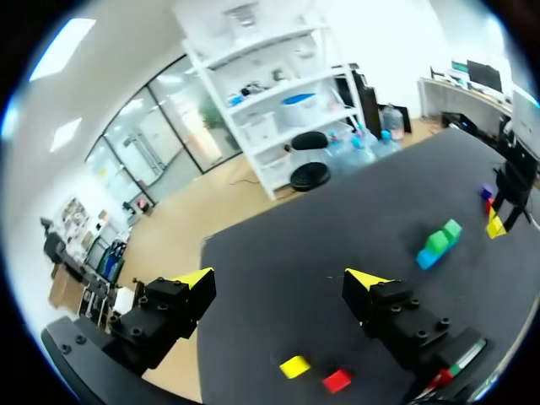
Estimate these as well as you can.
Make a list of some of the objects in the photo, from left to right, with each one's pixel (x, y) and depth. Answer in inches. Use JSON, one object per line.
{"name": "white plastic bin", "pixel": [259, 129], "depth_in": 54.2}
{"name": "white plastic bin", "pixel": [278, 172], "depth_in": 64.6}
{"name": "white shelf", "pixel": [283, 87], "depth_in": 46.7}
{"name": "white plastic bin", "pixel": [300, 110], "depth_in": 50.6}
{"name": "clear plastic water bottle", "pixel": [336, 150], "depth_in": 52.9}
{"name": "white shelf", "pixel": [342, 114], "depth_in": 54.9}
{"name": "clear plastic water bottle", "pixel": [359, 155], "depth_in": 46.2}
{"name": "clear plastic water bottle", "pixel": [369, 139], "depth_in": 49.5}
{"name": "clear plastic water bottle", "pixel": [386, 146], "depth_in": 44.4}

